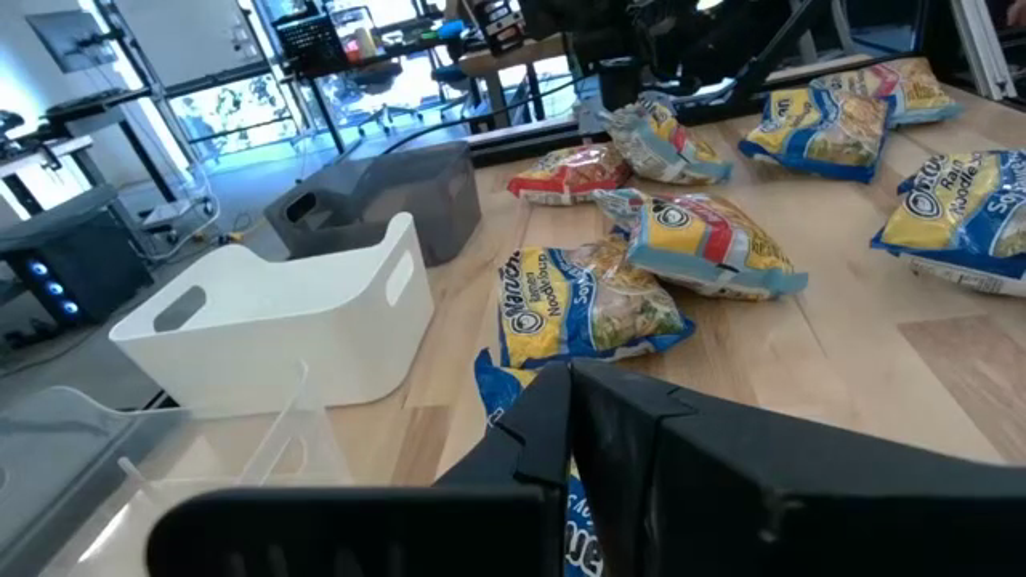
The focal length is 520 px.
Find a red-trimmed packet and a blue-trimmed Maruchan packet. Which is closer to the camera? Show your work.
Red-trimmed packet: at (574, 170), depth ≈ 55.4 cm
Blue-trimmed Maruchan packet: at (953, 231), depth ≈ 31.0 cm
Compare the depths: 31.0 < 55.4
Closer to the camera: blue-trimmed Maruchan packet
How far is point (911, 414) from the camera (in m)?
0.24
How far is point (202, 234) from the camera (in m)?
3.53
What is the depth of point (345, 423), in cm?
34.5
